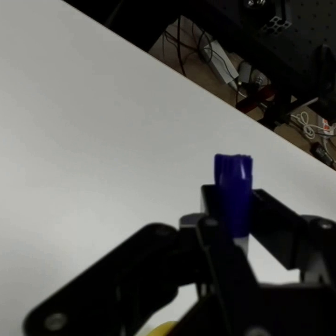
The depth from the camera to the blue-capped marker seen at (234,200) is 155 mm.
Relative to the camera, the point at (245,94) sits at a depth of 1541 mm.
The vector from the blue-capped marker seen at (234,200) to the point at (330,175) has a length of 458 mm.
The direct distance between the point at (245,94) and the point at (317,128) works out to 458 mm.
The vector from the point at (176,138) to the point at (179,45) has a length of 1089 mm.
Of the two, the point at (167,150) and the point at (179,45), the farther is the point at (179,45).
